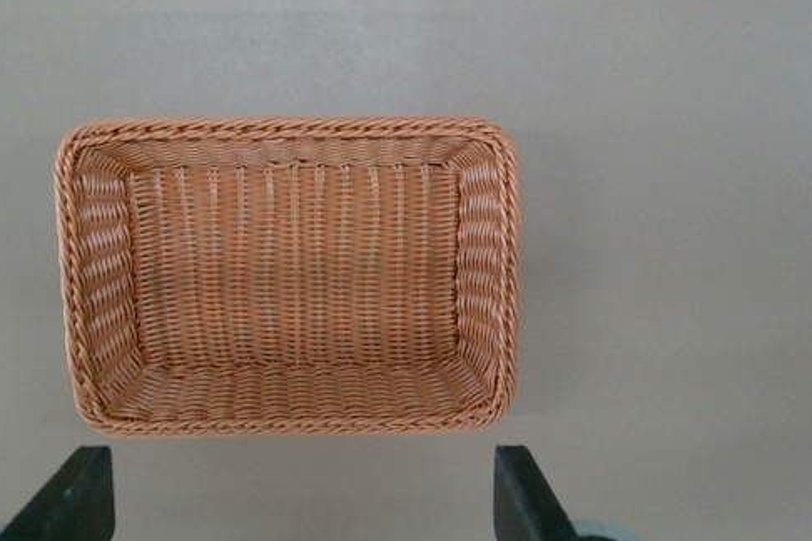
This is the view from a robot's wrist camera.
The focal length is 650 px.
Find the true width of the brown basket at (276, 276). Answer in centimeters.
23.8 cm
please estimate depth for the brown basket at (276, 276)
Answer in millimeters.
544 mm
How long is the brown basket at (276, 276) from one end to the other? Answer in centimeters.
33.7 cm
